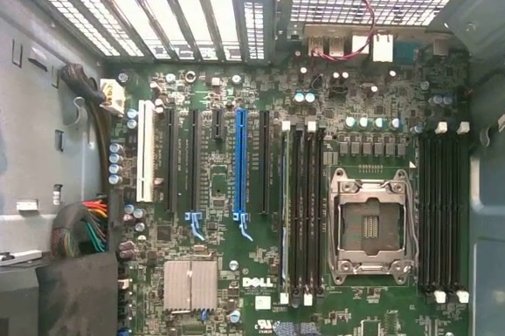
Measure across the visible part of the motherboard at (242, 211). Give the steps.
Actual size ≈ 31.3 cm
Edge pixels: (119, 211), (466, 213)
Size in the image = √((466 − 119)² + (213 − 211)²) = 347 px
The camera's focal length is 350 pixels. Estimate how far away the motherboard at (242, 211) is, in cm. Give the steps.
Depth = focal length × actual size ÷ size in the image = 350 × 31.3 ÷ 347 = 31.6 cm
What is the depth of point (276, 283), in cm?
30.9
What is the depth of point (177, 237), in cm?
30.6
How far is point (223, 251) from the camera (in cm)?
30.7
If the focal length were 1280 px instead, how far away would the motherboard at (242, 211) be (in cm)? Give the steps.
Depth = focal length × actual size ÷ size in the image = 1280 × 31.3 ÷ 347 = 115.5 cm
